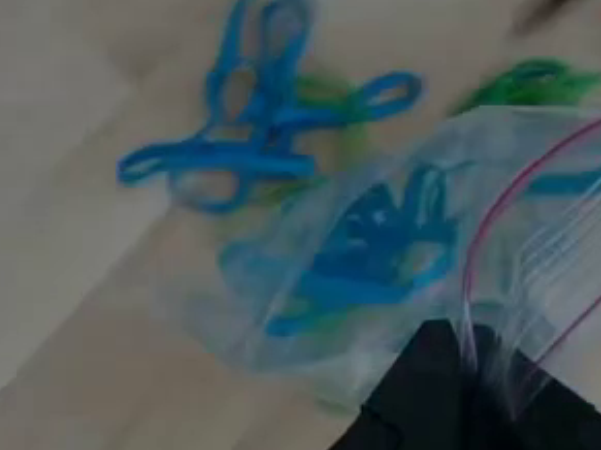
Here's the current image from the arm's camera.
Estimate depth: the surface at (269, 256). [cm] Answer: 30.2
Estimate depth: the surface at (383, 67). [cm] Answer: 32.5
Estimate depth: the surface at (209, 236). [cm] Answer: 29.7
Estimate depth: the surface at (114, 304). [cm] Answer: 28.5
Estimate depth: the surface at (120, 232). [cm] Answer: 28.9
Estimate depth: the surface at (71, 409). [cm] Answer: 27.7
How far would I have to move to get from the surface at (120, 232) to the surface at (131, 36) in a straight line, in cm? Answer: 8.5
